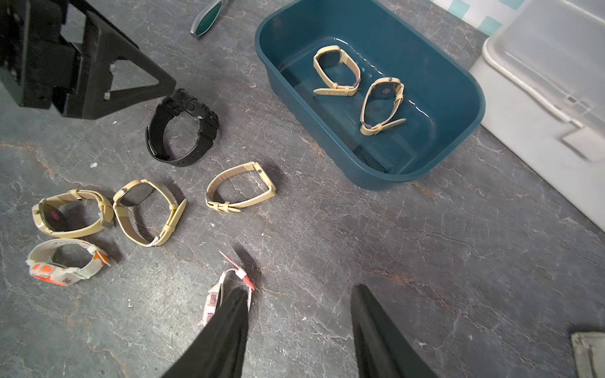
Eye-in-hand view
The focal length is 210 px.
**Direction check: does moving the beige square-faced watch at (230, 208) to the dark teal storage box at (442, 108) mean going left or right in the image?**
Right.

**Judging by the photo, are the gripper fingertips left of the black watch at (179, 103) or right of it?**
Right.

**Within the camera frame, is the black watch at (179, 103) situated up or down from the beige square-faced watch at (230, 208)?**
Up.

**The beige square-faced watch at (230, 208) won't move. To reach it, does the dark teal storage box at (442, 108) go up or down in the image?**
Down.

